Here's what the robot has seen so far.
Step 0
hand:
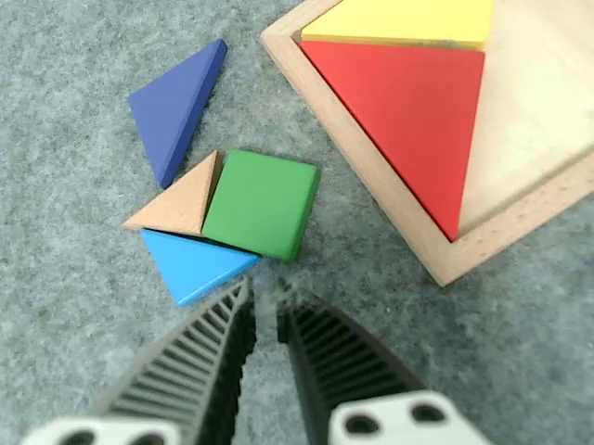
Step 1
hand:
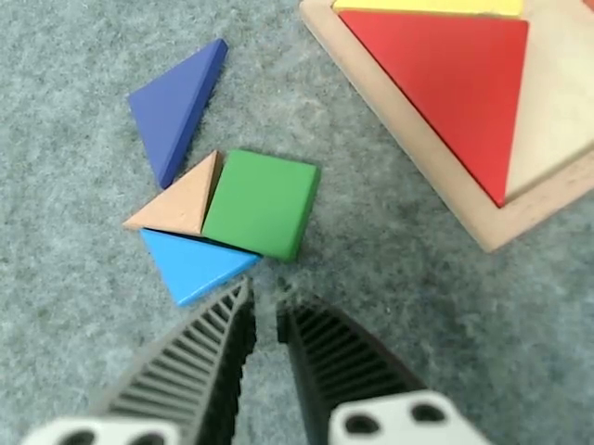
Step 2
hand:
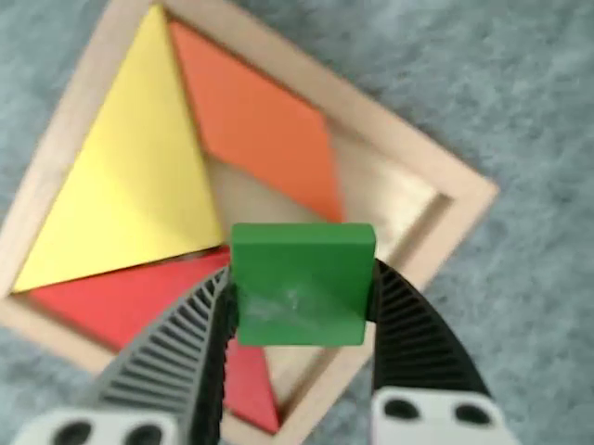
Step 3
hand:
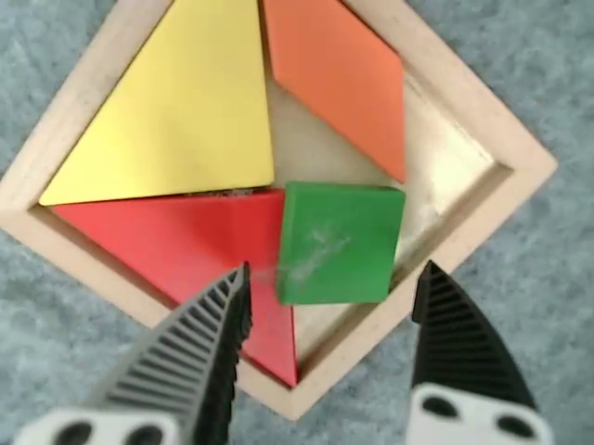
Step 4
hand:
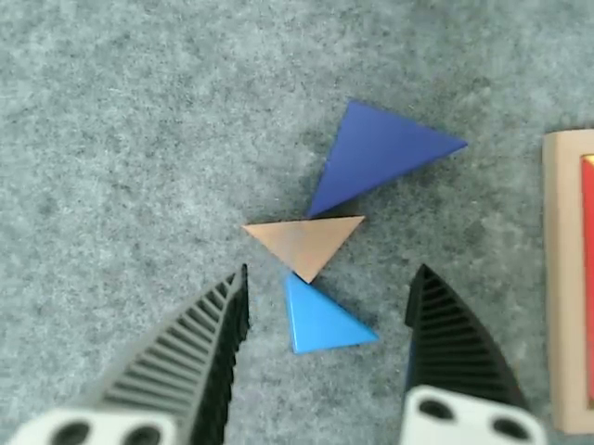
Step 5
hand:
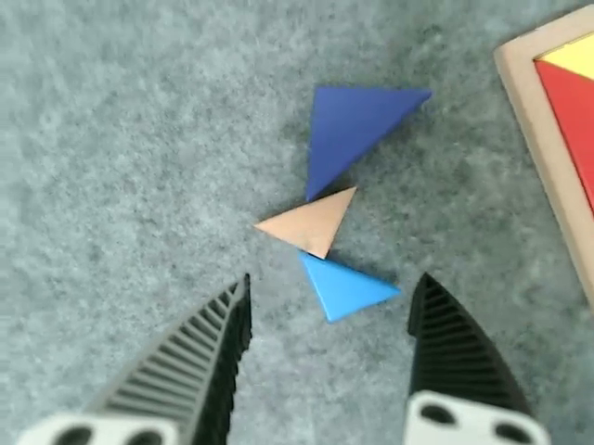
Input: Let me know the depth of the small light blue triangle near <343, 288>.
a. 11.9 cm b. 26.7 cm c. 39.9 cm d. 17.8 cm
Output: d.
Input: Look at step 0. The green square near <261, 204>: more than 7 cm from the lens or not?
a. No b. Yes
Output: b.
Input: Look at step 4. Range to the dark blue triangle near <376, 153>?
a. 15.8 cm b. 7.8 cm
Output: a.
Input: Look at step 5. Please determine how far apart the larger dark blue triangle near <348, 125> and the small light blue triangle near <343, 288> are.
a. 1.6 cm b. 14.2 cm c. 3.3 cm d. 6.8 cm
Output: d.
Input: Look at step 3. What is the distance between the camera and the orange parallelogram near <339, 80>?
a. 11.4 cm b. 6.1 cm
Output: a.
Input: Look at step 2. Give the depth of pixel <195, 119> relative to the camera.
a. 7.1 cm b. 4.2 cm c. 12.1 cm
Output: c.
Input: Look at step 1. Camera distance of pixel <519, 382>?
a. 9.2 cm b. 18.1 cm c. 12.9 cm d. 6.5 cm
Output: c.
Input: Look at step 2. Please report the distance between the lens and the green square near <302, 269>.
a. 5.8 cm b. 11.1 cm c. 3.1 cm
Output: b.
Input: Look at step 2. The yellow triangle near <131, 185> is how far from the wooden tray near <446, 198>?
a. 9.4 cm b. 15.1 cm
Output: a.
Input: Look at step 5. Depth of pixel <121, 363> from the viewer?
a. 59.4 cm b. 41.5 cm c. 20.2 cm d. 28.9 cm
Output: c.
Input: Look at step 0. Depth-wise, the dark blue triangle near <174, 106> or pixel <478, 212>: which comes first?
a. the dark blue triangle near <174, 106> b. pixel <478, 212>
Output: b.
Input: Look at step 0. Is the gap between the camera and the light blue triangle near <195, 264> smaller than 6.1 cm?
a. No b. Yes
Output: a.
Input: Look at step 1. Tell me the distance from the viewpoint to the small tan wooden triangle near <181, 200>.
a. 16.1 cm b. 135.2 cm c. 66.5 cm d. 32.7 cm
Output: a.
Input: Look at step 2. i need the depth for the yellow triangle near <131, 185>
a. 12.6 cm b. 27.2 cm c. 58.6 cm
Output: a.
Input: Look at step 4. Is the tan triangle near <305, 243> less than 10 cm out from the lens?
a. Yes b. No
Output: b.
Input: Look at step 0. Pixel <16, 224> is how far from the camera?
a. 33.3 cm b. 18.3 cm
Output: b.
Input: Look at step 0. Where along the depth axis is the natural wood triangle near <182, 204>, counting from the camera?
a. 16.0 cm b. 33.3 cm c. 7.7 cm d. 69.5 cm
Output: a.
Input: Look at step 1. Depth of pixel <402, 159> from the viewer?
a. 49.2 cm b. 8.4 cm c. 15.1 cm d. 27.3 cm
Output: c.
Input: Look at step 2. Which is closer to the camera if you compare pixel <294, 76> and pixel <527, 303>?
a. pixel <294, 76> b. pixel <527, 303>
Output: a.
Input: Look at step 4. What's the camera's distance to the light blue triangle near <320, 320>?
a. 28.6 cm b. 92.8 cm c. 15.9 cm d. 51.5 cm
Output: c.
